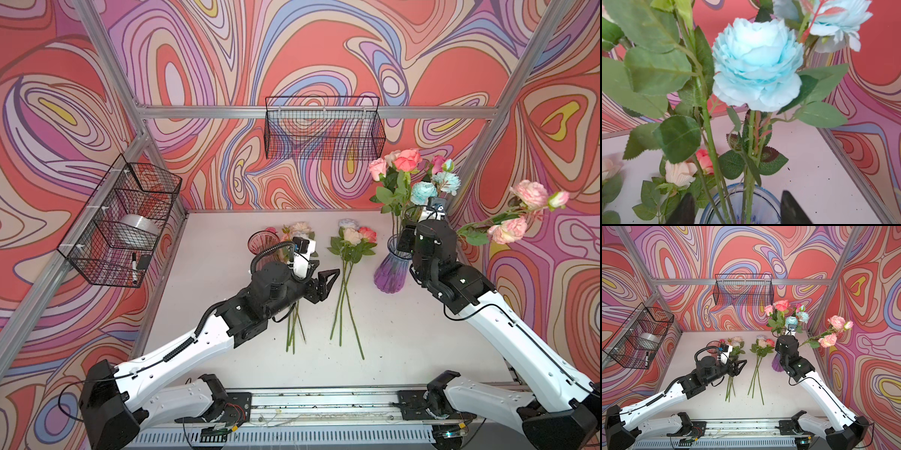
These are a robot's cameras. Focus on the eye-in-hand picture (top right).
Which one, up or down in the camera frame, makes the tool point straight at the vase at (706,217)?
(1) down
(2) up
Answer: 1
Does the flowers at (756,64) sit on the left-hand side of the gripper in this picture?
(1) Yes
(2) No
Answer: 2
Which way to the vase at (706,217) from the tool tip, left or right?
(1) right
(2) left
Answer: 2
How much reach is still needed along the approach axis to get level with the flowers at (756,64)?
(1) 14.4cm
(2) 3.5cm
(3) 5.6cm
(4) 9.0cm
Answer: 3
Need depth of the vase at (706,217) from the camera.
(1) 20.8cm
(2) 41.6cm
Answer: 1
